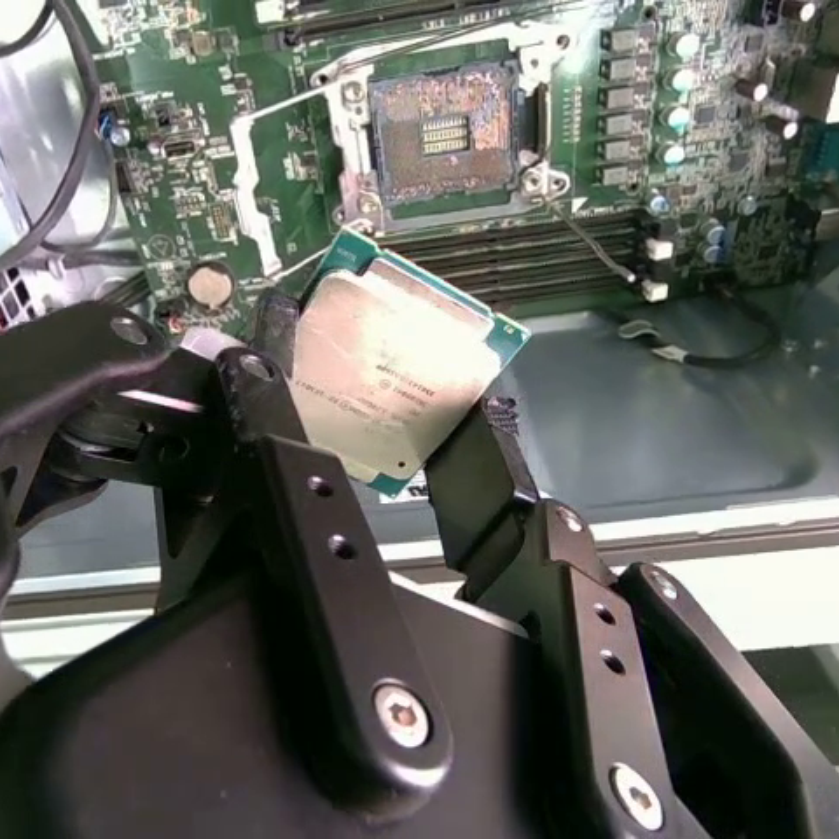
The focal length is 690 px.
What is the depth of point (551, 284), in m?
0.322
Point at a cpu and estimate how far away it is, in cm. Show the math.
Position in the image: (387, 371)
Edges: (297, 318), (464, 417)
Size in pixels = √((464 - 297)² + (417 - 318)²) = 194 px
Actual size ≈ 4.3 cm
Distance from the camera = focal length · actual size / size in pixels = 690 · 4.3 / 194 = 15.3 cm
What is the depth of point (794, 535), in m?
0.208
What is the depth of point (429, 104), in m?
0.276
